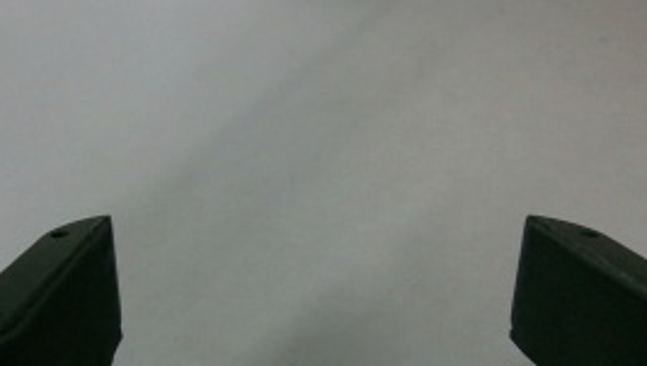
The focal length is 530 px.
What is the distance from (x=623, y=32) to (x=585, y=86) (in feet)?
0.088

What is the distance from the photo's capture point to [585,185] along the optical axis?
15.8 centimetres

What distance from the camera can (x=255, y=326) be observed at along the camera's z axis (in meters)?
0.143

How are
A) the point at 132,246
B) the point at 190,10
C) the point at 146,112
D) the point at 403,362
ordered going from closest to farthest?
the point at 403,362
the point at 132,246
the point at 146,112
the point at 190,10

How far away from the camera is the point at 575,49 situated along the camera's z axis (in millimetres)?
182

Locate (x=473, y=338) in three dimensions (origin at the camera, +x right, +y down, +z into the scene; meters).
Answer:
(0.039, 0.040, 0.138)

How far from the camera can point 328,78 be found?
0.600ft

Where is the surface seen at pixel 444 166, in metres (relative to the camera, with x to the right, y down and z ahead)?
(0.036, -0.005, 0.164)

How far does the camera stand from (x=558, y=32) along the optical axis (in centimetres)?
18.6

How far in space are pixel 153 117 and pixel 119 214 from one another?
0.038m

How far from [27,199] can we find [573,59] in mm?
185

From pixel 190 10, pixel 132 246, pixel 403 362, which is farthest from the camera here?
pixel 190 10

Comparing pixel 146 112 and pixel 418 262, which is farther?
pixel 146 112

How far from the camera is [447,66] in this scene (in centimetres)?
18.2

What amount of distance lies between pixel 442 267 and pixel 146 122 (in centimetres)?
10.9

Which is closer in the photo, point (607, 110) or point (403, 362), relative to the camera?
point (403, 362)

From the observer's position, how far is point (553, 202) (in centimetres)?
15.6

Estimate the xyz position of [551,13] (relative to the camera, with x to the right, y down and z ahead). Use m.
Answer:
(0.078, -0.058, 0.190)

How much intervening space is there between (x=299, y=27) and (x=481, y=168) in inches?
3.29

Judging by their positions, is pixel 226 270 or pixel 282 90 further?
pixel 282 90

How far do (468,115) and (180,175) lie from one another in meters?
0.094

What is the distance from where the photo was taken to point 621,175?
0.159 metres

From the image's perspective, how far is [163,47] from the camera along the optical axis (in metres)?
0.196
